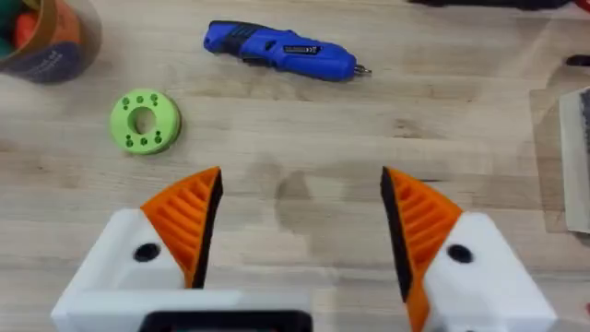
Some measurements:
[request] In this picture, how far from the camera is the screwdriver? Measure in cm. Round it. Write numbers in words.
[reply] forty-four centimetres
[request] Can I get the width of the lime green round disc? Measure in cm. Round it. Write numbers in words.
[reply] nine centimetres
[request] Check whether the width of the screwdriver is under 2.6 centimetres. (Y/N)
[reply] N
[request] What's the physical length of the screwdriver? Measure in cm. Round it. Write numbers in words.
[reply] twenty-two centimetres
